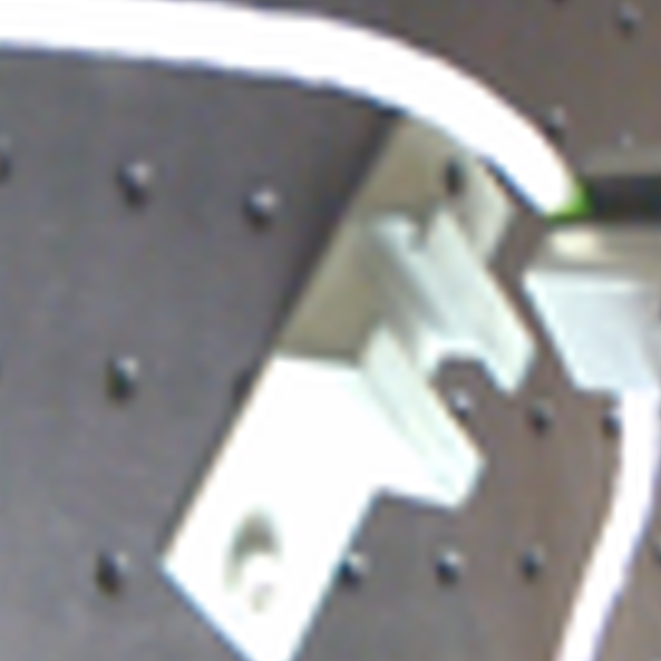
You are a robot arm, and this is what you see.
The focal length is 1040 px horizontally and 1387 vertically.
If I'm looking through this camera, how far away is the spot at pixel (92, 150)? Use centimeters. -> The depth is 16.7 centimeters.
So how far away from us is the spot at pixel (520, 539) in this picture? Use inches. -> Depth: 8.8 inches.
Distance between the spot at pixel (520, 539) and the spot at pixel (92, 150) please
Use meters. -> Roughly 0.113 meters.
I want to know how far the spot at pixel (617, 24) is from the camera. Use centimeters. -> Roughly 24.2 centimeters.
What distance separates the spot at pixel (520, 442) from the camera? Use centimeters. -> 22.2 centimeters from the camera.
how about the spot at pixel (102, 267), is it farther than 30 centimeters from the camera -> no
